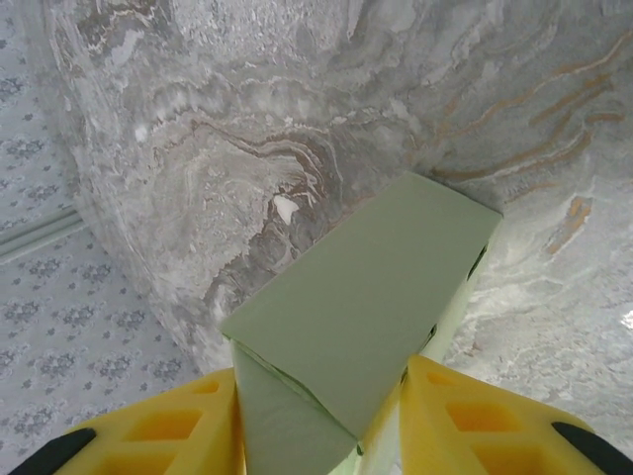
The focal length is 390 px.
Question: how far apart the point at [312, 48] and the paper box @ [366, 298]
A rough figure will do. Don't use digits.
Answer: One hundred fourteen millimetres

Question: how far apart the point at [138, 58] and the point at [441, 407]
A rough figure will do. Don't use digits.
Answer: Two hundred ninety-four millimetres

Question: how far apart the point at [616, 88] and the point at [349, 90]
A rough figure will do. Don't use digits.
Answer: Ninety millimetres

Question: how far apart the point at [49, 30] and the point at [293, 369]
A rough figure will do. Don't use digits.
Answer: Four hundred thirty-five millimetres

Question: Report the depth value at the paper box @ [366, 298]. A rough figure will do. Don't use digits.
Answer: One hundred two millimetres

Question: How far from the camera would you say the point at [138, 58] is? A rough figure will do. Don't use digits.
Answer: Two hundred sixty-nine millimetres

